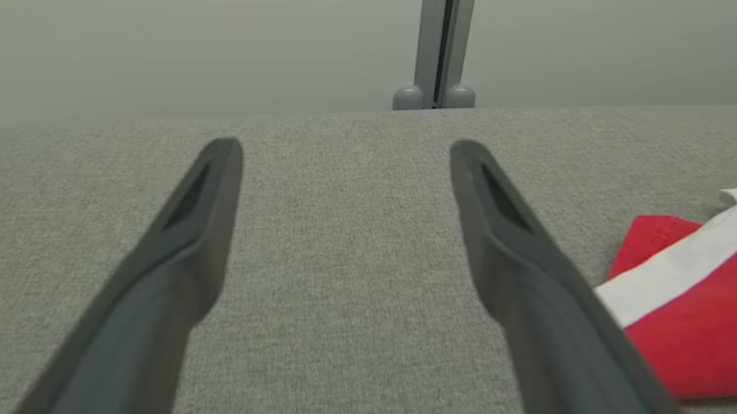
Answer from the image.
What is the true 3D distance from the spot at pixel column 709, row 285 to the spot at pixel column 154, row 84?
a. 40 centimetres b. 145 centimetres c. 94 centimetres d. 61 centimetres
d

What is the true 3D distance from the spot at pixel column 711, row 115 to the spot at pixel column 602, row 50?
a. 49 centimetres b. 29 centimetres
b

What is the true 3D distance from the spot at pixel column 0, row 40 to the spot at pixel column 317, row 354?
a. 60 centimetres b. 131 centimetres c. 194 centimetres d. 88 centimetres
a

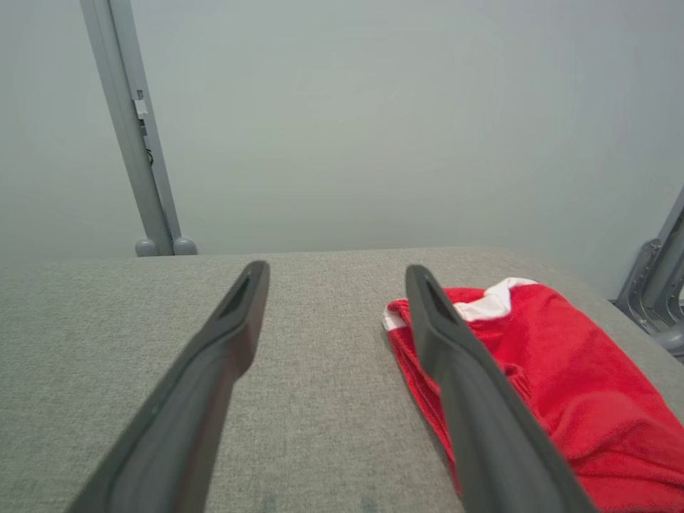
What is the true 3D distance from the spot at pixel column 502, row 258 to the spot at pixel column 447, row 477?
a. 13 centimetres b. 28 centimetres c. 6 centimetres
b

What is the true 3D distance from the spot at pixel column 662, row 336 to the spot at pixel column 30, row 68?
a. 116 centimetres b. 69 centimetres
a

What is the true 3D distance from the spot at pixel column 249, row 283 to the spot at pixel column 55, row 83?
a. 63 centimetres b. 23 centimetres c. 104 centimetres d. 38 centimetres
a

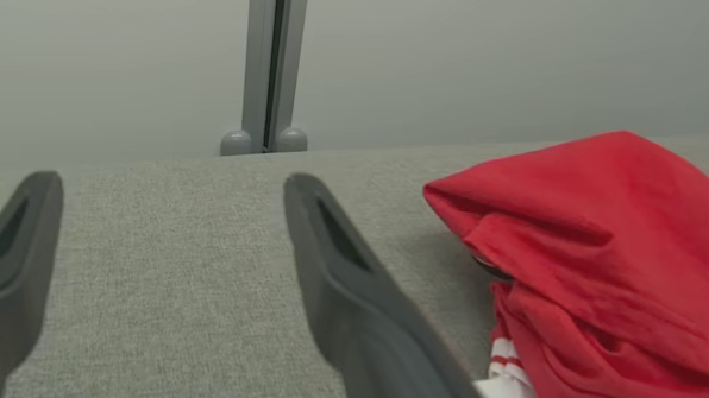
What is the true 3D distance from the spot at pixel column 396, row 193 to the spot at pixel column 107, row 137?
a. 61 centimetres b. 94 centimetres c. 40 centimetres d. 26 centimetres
c

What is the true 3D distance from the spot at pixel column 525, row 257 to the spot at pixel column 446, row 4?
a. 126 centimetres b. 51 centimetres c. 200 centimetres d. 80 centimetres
b

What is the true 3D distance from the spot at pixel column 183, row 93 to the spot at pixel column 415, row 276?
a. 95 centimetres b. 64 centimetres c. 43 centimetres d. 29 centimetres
c

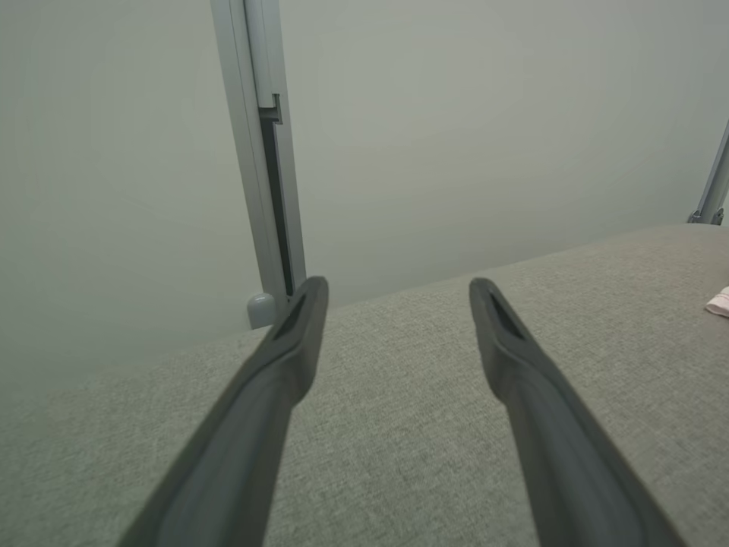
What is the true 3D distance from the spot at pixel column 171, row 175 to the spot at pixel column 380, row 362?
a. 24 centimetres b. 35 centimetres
b

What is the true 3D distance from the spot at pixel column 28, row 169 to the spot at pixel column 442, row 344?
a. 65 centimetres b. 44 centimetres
b

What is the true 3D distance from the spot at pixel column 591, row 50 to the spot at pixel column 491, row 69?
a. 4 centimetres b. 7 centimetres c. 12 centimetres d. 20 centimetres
d

